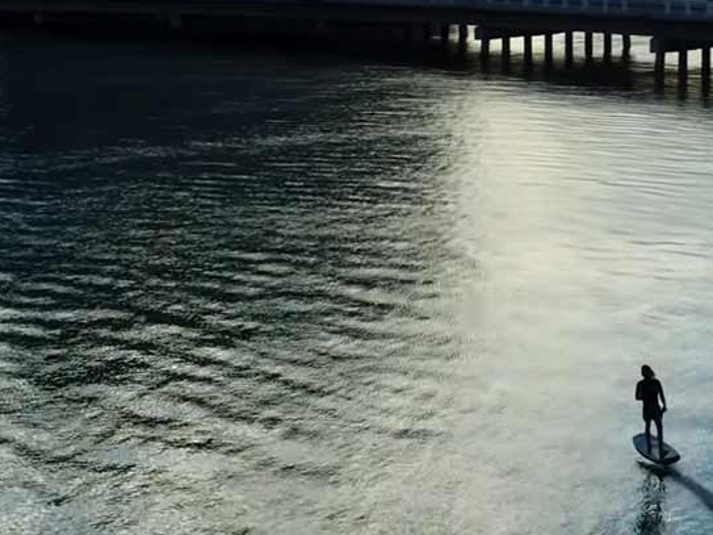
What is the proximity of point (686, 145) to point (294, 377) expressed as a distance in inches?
1360

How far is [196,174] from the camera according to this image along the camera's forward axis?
56995 millimetres

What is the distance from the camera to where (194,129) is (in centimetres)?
6916

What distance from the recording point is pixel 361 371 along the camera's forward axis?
104 feet

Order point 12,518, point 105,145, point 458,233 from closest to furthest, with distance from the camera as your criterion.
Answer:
point 12,518 < point 458,233 < point 105,145

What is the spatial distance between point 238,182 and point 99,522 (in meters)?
31.0

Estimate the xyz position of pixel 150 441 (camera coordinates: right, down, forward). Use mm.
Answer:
(-3479, 2972, 28273)

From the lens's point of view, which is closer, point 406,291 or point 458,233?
point 406,291

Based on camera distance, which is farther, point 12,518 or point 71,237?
point 71,237

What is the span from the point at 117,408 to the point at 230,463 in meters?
4.02

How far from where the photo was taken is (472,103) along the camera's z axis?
260 ft

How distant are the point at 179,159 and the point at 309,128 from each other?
405 inches

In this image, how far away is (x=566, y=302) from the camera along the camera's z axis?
36646mm

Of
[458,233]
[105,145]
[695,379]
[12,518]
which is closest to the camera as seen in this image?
[12,518]

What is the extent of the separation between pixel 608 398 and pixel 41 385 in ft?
36.2

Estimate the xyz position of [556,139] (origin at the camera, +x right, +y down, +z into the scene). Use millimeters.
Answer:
(8293, -5298, 64496)

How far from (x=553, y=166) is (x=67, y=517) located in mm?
35090

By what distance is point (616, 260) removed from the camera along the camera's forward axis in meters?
40.9

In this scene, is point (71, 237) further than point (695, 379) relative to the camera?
Yes

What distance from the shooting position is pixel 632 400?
29.2 m

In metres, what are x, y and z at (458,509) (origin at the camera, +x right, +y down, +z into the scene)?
(1.61, 3.71, 24.34)

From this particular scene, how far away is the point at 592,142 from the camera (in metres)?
63.4

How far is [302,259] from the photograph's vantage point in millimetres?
42145
